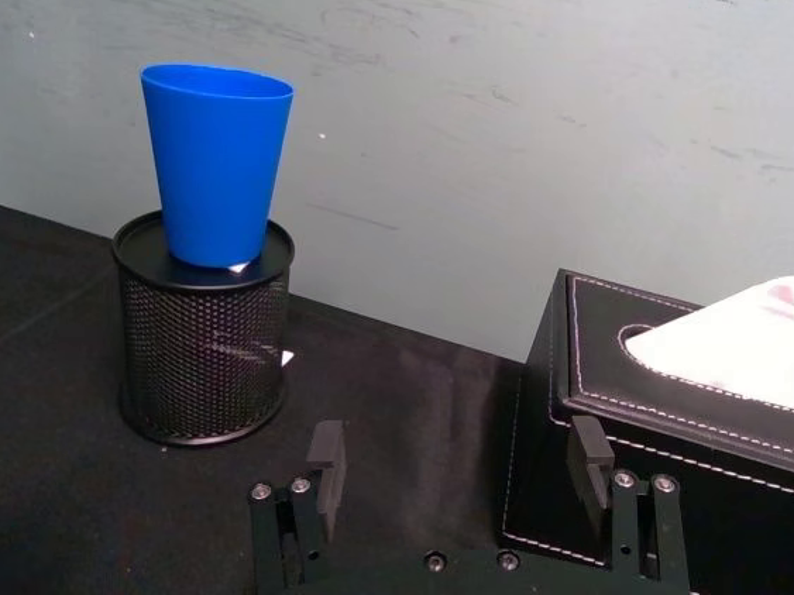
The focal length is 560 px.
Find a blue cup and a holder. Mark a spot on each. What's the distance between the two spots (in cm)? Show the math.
Blue cup: pixel (216, 160), depth ≈ 22.7 cm
Holder: pixel (202, 336), depth ≈ 25.0 cm
Difference in the image plane ≈ 7.7 cm
Depth difference = 25.0 - 22.7 = 2.3 cm
Distance = sqrt(difference in the image plane^2 + depth difference^2) = sqrt(7.7^2 + 2.3^2) = 8.0 cm
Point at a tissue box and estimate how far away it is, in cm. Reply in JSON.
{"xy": [700, 440], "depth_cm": 21.6}
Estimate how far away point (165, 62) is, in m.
0.668
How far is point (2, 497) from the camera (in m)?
0.241
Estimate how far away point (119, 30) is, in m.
0.668
